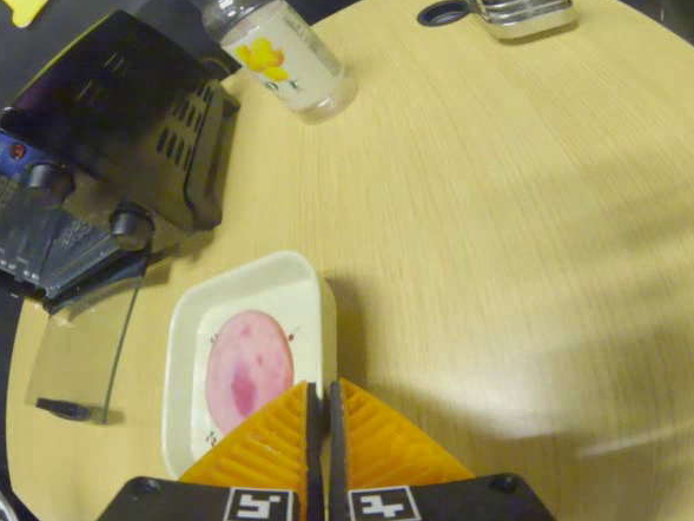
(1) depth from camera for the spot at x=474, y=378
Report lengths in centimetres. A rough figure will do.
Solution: Roughly 16 cm.
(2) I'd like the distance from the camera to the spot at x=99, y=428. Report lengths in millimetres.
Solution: Roughly 298 mm.
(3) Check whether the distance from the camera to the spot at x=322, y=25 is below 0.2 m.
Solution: No.
